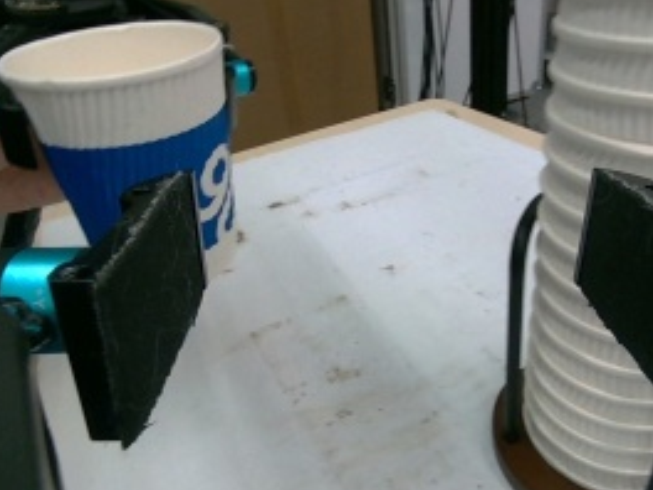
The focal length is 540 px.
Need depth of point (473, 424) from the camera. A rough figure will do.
The z-distance from the camera to point (473, 424) is 29 cm.
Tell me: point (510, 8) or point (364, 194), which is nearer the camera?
Depth-wise, of point (510, 8) and point (364, 194), the nearer is point (364, 194).
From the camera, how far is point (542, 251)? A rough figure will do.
The camera is separated from point (542, 251) by 21 cm.
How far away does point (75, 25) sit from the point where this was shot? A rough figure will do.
In camera coordinates, point (75, 25) has a depth of 24 cm.
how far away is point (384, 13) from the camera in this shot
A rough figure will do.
The distance between the camera and point (384, 13) comes out to 197 cm.
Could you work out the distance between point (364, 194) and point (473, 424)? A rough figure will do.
The segment joining point (364, 194) and point (473, 424) has a length of 30 cm.
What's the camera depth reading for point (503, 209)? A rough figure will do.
The camera sees point (503, 209) at a depth of 48 cm.
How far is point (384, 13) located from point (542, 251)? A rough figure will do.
The Euclidean distance from point (384, 13) to point (542, 251) measures 197 cm.
